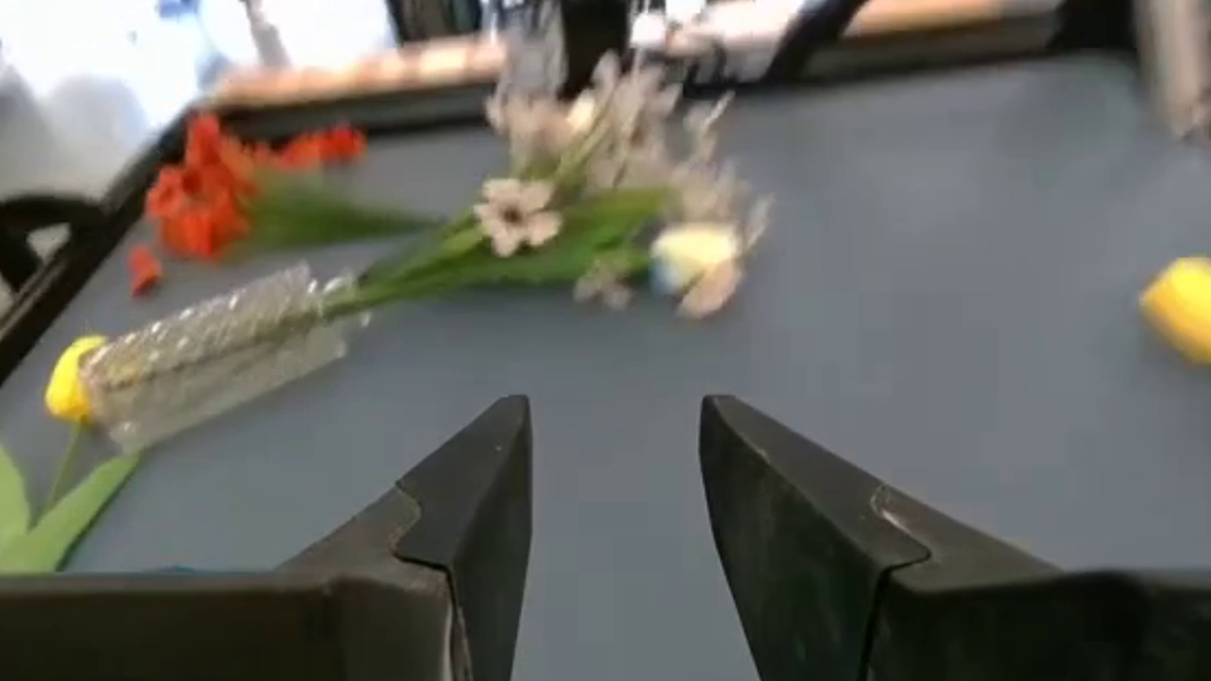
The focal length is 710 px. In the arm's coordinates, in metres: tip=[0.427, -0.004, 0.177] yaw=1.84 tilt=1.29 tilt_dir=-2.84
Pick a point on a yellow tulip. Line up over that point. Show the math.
Yellow tulip: pixel (66, 398)
Going straight down, the gripper lands: below the image
Error right in the image ≈ -0.276 m
Error up in the image ≈ 0.184 m
Image right, in the arm's axes = (cos(yaw), sin(yaw)) = (cos(1.84), sin(1.84)) = (-0.266, 0.964)
Image up, in the arm's axes = (-sin(yaw), cos(yaw)) = (-0.964, -0.266)
Move = error right * image right + error up * image up = -0.276 * (-0.266, 0.964) + 0.184 * (-0.964, -0.266) = (-0.104, -0.315) m
Target = tip + move = (0.427, -0.004) + (-0.104, -0.315) = (0.323, -0.319) m
Length of the move = sqrt((-0.104)^2 + (-0.315)^2) = 0.332 m
Lined up to begin with (within 0.02 m)? 0.332 >= 0.02, so no
